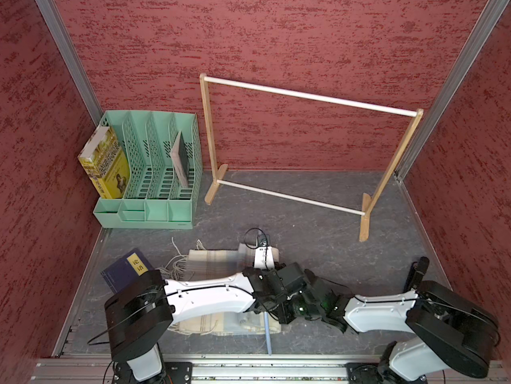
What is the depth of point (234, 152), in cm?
119.3
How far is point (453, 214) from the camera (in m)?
0.963
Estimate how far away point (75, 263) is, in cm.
94.7
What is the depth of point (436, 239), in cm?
104.9
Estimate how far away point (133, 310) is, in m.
0.475
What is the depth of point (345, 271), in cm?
95.0
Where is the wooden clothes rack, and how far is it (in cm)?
(219, 170), 122.5 cm
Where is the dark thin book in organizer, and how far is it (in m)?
(178, 155), 1.031 m
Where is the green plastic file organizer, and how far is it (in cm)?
(150, 201), 104.6 cm
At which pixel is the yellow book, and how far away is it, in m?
(103, 158), 0.957 m
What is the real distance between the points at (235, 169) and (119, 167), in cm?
46.2
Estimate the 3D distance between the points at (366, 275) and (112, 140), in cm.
96.4
